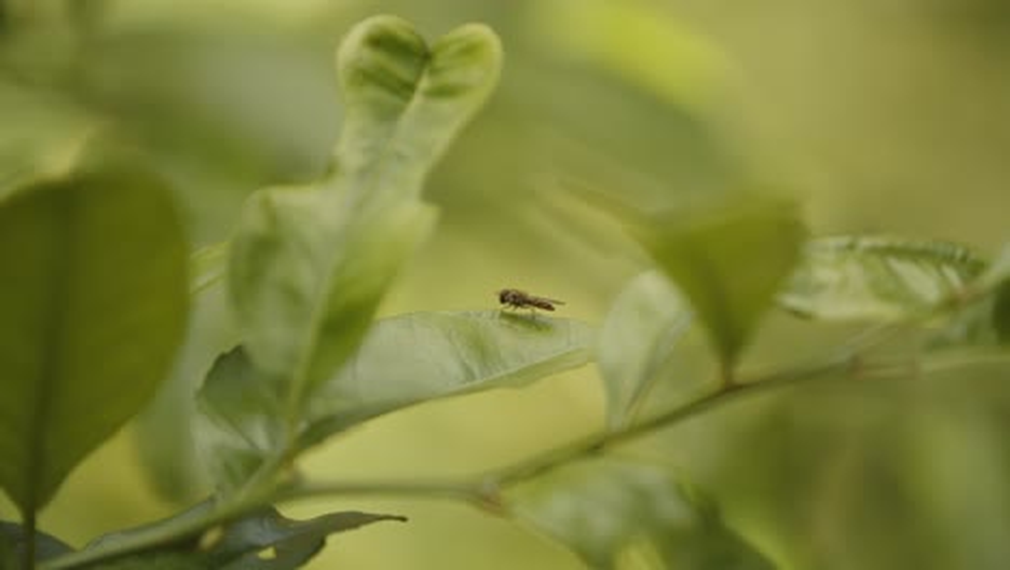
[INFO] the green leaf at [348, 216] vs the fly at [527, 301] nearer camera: The green leaf.
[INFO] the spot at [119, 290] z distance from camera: 25.8cm.
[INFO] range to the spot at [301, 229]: 27.1cm.
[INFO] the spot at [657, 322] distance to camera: 29.3cm.
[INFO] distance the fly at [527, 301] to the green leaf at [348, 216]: 7.9cm.
